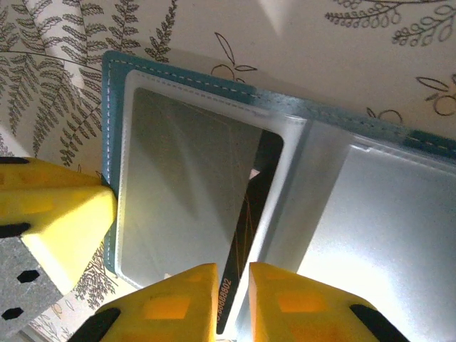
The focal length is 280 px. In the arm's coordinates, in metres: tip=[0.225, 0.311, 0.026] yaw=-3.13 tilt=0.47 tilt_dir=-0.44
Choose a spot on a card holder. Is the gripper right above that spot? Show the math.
Card holder: at (229, 174)
Going straight down, the gripper lands at: (240, 267)
Error right in the picture ≈ -0.003 m
Error up in the picture ≈ 0.034 m
Picture right, in the arm's axes = (cos(yaw), sin(yaw)) = (cos(-3.13), sin(-3.13)) = (-1.000, -0.012)
Picture up, in the arm's axes = (-sin(yaw), cos(yaw)) = (0.012, -1.000)
Move = error right · picture right + error up · picture up = -0.003 · (-1.000, -0.012) + 0.034 · (0.012, -1.000) = (0.003, -0.034) m
New position = tip + move = (0.225, 0.311) + (0.003, -0.034) = (0.228, 0.277) m
Distance to move = √(0.003² + (-0.034)²) = 0.034 m
Lined up (within 0.02 m)? 0.034 ≥ 0.02, so no
